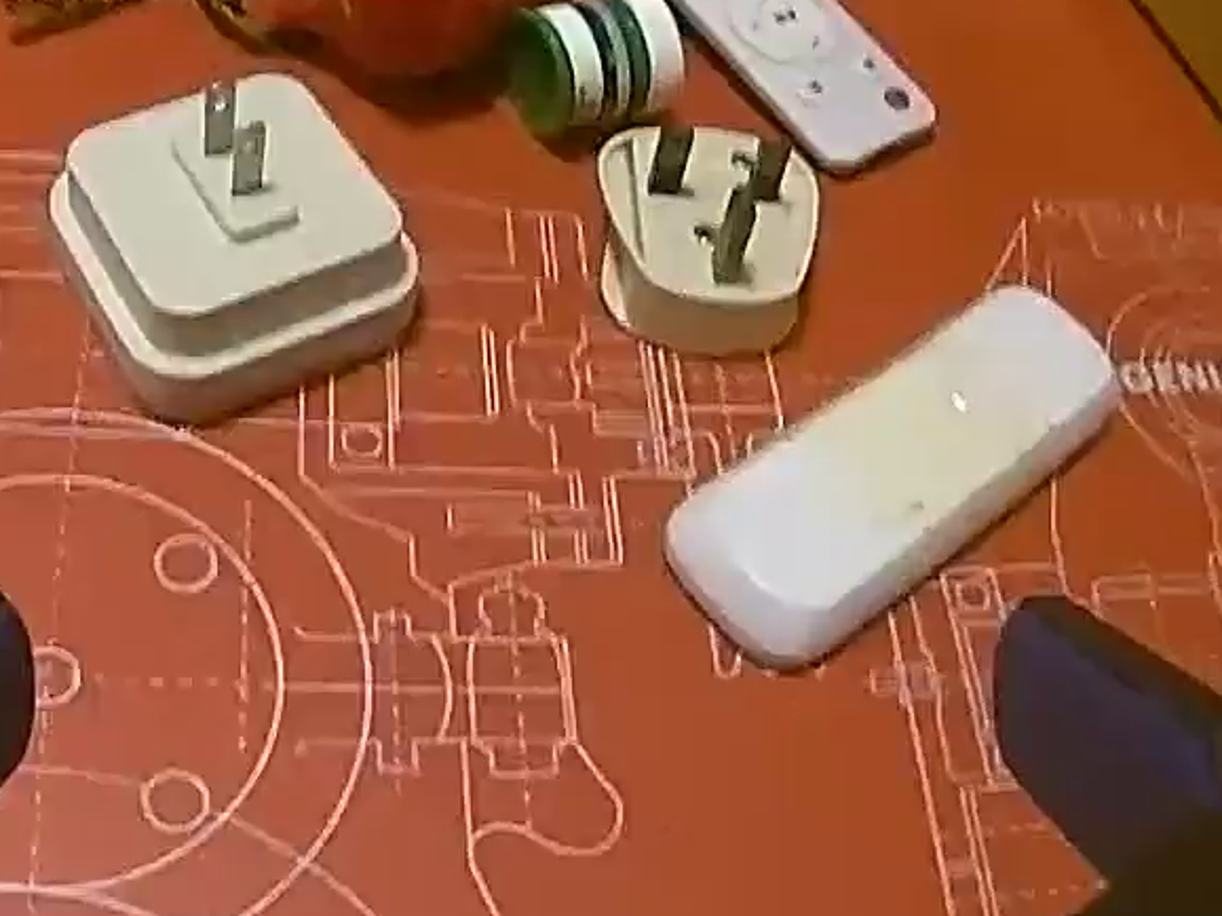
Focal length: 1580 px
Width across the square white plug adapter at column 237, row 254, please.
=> Roughly 6.3 cm.
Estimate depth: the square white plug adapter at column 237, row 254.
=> Roughly 30.1 cm.
